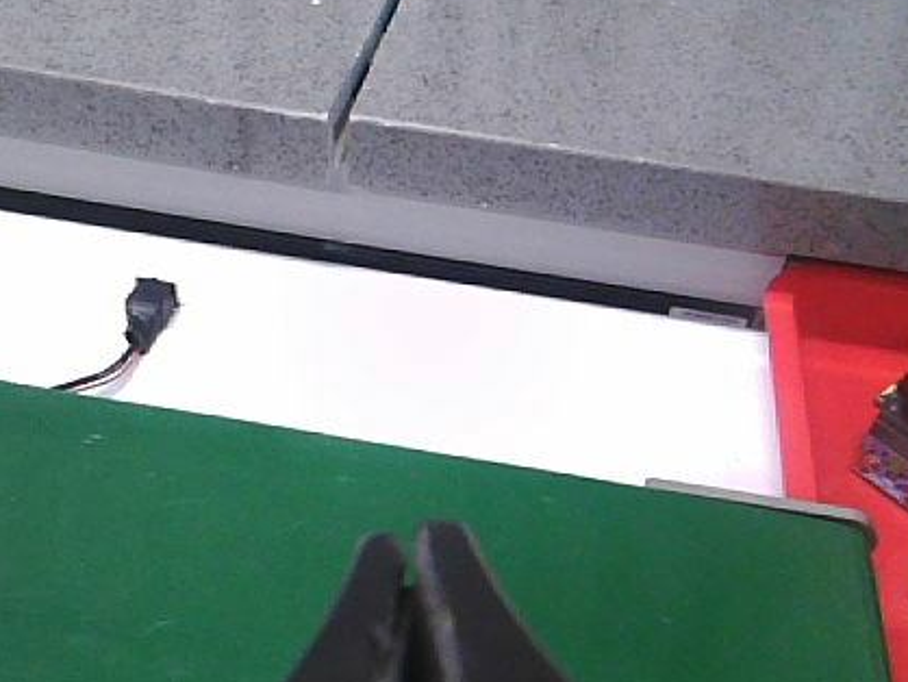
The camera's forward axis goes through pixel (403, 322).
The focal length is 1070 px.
Please determine the vector pointing from the gripper's fingertips to the small black plug, with components in millimeters along the camera axes (x right, y down, z forward).
(-123, -41, 397)
